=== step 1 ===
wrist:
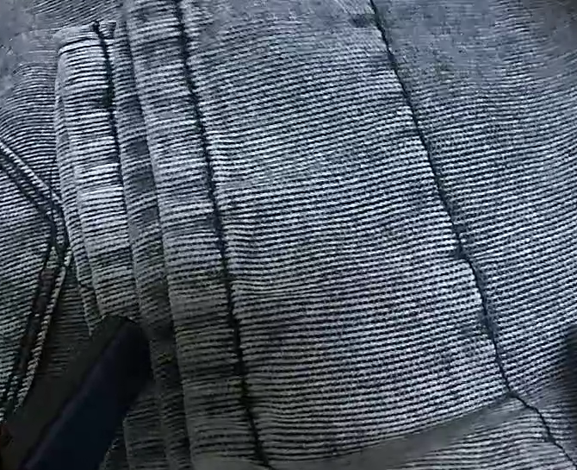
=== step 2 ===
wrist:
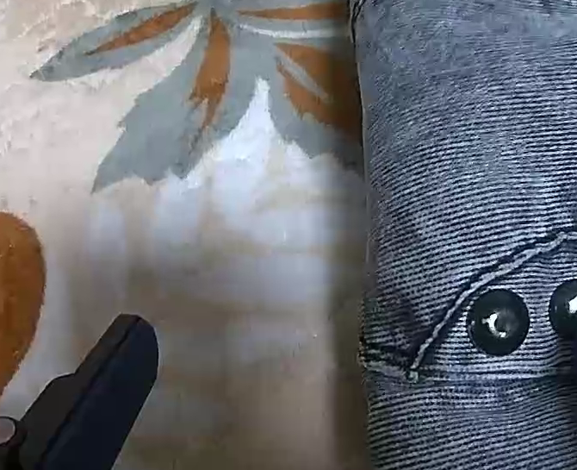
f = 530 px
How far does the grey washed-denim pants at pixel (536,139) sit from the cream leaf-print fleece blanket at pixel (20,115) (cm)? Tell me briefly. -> roughly 17.8 cm
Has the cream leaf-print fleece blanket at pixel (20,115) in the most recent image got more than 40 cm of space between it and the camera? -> no
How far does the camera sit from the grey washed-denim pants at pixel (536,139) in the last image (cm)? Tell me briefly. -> Roughly 10.7 cm from the viewpoint.
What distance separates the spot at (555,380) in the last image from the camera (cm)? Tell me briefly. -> Looks like 9.6 cm.
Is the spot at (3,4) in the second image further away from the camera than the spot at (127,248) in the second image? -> yes
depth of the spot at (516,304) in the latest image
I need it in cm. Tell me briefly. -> Maybe 9.8 cm.
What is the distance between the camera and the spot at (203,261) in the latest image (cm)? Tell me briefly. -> 15.2 cm.
